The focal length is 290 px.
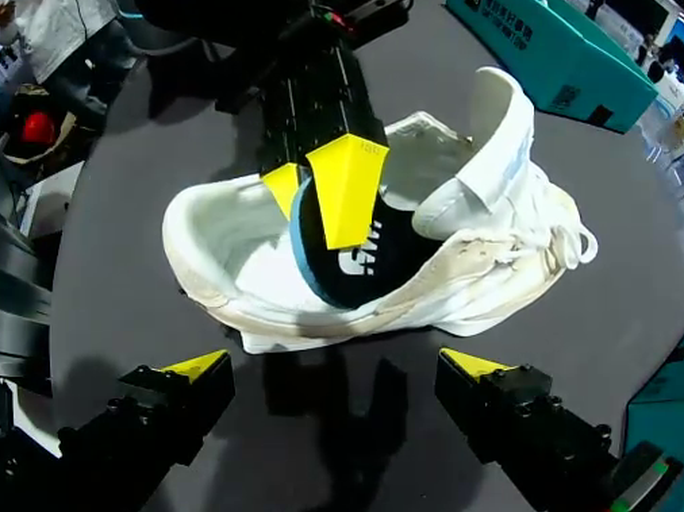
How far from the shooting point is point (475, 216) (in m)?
0.09

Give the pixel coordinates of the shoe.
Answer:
[477,280]

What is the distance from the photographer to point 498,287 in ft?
0.50

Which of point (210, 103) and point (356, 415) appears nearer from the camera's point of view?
point (356, 415)

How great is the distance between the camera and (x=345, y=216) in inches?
3.91

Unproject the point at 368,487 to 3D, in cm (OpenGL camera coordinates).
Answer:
(2.0, -16.5, -15.5)

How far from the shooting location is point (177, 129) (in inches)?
10.10

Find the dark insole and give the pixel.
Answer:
(362, 260)

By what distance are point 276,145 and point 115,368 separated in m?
0.22

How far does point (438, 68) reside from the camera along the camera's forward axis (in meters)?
0.31

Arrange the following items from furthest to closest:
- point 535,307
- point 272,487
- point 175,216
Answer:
point 535,307 → point 272,487 → point 175,216

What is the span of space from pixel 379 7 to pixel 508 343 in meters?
0.24

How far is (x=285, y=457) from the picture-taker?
16.2cm

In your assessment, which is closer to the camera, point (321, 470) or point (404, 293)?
point (404, 293)

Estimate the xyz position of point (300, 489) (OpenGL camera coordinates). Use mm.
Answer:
(-28, -167, -152)

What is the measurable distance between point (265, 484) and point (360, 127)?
22.6 centimetres

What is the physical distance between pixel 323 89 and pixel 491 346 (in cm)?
20.5

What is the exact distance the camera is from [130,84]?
29.6 cm

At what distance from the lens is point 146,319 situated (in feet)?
0.62
